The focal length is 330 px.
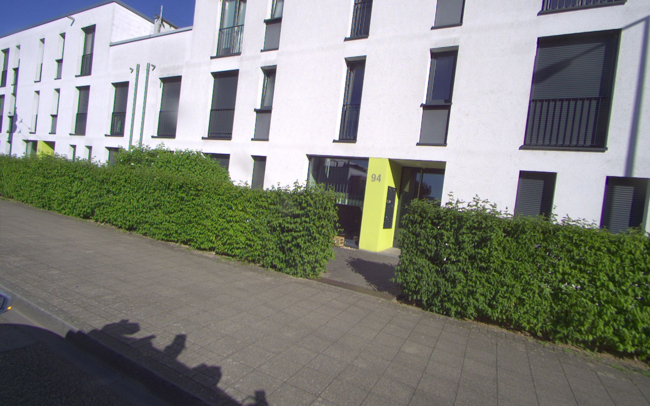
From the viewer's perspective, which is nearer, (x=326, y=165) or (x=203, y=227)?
(x=203, y=227)

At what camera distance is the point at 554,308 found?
4147mm

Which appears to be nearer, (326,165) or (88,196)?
(88,196)

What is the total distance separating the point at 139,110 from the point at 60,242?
376 inches

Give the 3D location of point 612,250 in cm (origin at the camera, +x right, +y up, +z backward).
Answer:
(329, -42, -384)

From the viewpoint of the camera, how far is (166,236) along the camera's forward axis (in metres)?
7.61

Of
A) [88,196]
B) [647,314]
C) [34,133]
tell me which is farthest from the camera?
[34,133]

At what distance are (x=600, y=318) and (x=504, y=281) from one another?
1.06 metres

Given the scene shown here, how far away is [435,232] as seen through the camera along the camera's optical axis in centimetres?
474

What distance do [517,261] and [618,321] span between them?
46.1 inches

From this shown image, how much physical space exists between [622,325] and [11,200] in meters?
17.4

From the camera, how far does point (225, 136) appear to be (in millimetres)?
11982

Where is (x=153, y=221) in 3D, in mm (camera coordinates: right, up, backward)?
(-3972, -210, -7677)

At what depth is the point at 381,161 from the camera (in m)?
8.92

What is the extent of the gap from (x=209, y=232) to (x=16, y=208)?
26.0 feet

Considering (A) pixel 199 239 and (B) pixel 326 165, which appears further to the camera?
(B) pixel 326 165

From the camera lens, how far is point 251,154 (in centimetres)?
1113

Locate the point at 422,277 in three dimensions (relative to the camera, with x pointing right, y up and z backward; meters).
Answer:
(1.39, -0.91, -4.82)

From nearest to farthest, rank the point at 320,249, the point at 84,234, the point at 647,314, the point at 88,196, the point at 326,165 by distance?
the point at 647,314, the point at 320,249, the point at 84,234, the point at 88,196, the point at 326,165

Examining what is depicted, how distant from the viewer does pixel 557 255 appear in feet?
13.3

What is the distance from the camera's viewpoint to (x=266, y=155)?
10825 millimetres

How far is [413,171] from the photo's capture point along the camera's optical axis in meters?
9.82

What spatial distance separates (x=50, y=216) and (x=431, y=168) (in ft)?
35.6
